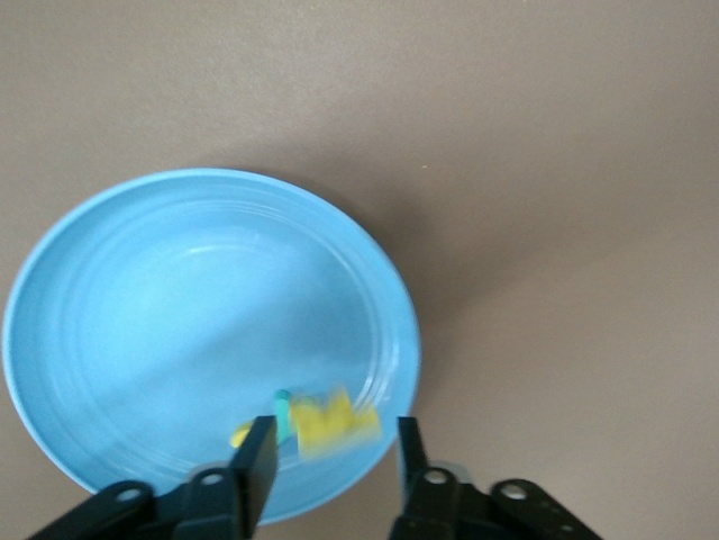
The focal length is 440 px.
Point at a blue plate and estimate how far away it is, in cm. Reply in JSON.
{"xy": [169, 304], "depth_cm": 22.3}
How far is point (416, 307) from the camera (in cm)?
24.9
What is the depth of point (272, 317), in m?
0.232
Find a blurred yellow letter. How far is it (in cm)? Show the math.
Location: (326, 422)
Edge pixels: (297, 431), (373, 409)
Apparent size = sqrt((373 - 297)**2 + (431 - 409)**2) = 79 px
Physical size ~ 4.4 cm
Distance = focal length * physical size / apparent size = 440 * 4.4 / 79 = 24.5 cm
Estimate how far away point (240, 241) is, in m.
0.218
